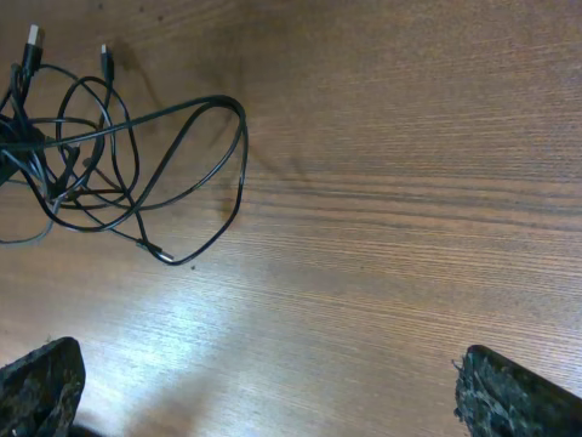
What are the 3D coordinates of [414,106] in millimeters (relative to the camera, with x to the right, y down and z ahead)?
(84, -77, 272)

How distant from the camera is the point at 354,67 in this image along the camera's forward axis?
0.941ft

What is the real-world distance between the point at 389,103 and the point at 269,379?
0.262 meters

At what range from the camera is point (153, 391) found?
451mm

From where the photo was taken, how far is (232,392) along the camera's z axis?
39.1 cm

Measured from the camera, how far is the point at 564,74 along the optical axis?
0.231 metres

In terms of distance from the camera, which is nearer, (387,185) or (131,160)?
(387,185)

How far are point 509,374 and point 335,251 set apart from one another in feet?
0.779

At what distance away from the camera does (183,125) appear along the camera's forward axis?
0.370 meters

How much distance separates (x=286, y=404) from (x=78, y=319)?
311mm

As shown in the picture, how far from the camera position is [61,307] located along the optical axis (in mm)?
519

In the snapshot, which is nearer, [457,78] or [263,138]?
[457,78]

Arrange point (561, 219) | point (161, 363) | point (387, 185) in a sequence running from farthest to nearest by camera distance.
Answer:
point (161, 363) > point (387, 185) > point (561, 219)

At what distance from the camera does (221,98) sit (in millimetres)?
344

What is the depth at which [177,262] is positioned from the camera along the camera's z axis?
400mm

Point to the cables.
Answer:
(123,159)

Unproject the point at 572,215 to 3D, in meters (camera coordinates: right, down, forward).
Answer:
(0.167, -0.002, 0.239)

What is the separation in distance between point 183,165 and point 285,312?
0.556ft
